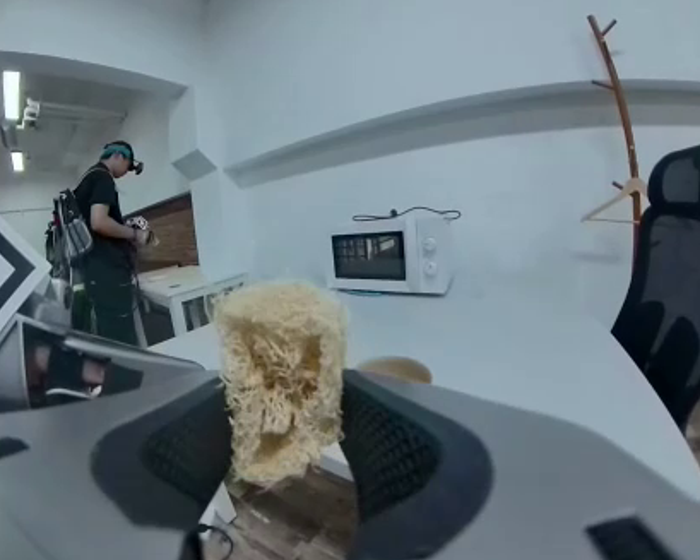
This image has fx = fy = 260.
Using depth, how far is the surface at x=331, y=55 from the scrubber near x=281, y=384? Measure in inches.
Best guess: 60.9 in.

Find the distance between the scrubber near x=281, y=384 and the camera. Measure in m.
It's about 0.100 m away.

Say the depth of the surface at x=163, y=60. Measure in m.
1.075 m or so.

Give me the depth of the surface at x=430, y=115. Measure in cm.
Estimated at 109.8 cm.

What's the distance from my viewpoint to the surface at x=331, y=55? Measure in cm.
Estimated at 106.9 cm.

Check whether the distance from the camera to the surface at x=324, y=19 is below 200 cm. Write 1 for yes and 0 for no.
1

